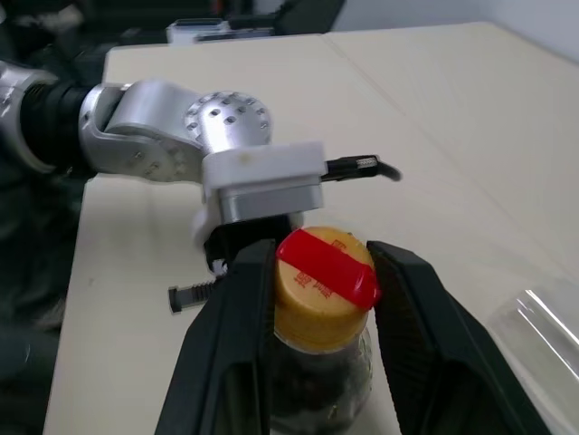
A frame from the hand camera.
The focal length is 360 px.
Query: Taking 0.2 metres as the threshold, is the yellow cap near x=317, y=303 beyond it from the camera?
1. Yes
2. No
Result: 2
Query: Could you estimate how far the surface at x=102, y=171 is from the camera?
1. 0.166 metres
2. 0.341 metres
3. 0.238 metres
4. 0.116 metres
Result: 3
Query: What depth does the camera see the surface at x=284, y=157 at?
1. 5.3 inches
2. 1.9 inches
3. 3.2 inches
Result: 1
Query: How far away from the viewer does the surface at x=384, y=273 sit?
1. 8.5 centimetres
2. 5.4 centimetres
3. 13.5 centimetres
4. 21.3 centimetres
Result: 1
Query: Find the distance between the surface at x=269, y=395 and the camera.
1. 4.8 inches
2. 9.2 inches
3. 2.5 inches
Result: 3
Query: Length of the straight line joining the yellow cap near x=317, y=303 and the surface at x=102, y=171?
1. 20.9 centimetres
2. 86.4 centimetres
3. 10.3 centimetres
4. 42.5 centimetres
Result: 1
